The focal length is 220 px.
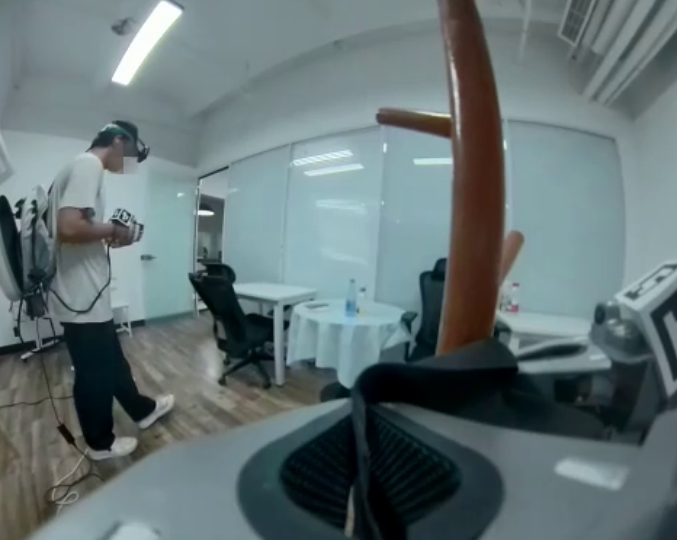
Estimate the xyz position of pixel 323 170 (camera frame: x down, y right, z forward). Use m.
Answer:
(-1.048, -0.168, 2.245)

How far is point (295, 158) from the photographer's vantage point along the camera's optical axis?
2.413 metres

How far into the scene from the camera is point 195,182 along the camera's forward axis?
11.341 feet

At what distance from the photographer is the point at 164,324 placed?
299.5cm

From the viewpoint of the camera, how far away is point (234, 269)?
2.887m

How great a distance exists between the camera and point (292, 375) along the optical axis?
1891mm

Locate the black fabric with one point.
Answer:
(385, 527)

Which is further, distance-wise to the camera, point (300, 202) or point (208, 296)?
point (300, 202)

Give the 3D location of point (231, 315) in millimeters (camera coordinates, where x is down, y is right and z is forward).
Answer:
(330, -808, 1559)

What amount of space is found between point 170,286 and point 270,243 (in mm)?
2172

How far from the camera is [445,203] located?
172.7 cm

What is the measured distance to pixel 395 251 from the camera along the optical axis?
6.289 feet

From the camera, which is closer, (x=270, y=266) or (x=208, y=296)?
(x=208, y=296)

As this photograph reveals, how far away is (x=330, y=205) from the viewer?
2.199 m

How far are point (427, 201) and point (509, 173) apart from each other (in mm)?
757

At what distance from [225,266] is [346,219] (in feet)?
3.827

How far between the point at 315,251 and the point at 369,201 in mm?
738

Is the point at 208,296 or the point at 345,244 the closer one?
the point at 208,296
